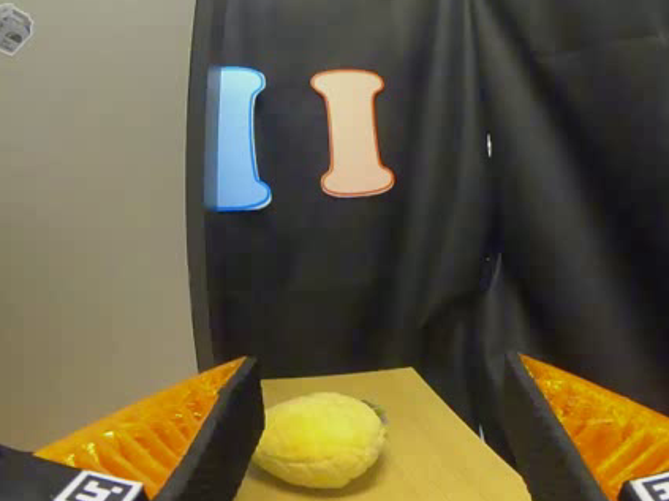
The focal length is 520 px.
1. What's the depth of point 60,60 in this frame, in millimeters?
It's 355 millimeters away.
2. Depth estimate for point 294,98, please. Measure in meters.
About 1.006 meters.
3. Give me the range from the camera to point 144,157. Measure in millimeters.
Roughly 400 millimeters.
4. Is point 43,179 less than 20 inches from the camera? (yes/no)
Yes.
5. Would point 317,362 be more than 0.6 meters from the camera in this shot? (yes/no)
Yes.
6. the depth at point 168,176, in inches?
Point 168,176 sits about 16.2 inches away.
